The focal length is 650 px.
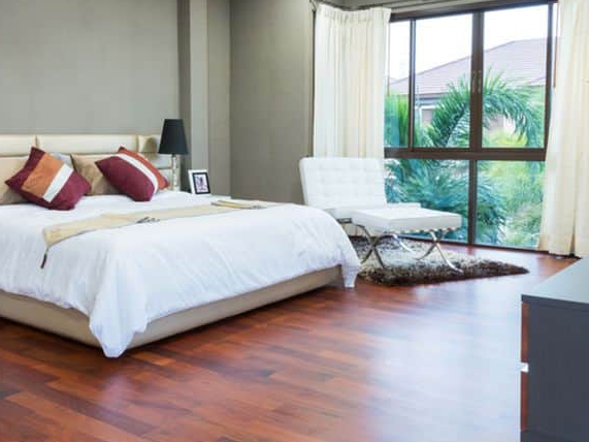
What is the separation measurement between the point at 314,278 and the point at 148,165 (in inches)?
66.9

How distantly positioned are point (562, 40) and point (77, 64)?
4.00 m

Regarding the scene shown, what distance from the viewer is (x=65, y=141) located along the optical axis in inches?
197

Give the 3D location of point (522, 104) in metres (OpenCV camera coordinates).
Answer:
(2.04, -1.05, 5.94)

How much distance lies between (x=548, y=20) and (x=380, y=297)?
315 cm

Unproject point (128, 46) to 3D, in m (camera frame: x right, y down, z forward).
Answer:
(-1.47, -1.54, 5.62)

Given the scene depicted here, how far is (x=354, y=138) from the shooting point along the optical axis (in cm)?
651

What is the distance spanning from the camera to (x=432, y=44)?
6364mm

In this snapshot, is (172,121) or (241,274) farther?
(172,121)

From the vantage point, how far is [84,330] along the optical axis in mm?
3108

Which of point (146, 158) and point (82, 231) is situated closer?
point (82, 231)

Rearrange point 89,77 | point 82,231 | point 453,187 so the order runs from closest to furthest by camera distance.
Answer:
point 82,231, point 89,77, point 453,187

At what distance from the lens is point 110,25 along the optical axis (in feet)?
17.9

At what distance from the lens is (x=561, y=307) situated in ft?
6.89

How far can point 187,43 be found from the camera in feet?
19.8

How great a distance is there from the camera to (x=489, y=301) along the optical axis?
4208mm

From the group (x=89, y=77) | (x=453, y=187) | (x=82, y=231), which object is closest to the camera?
(x=82, y=231)

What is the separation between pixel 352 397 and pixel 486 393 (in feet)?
1.79

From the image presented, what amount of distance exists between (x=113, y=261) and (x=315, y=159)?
292cm

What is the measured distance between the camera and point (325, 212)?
4742 millimetres

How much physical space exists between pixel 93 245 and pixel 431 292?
92.2 inches

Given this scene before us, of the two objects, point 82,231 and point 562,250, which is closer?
point 82,231

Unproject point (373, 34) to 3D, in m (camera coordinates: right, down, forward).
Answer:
(0.78, -1.83, 6.37)
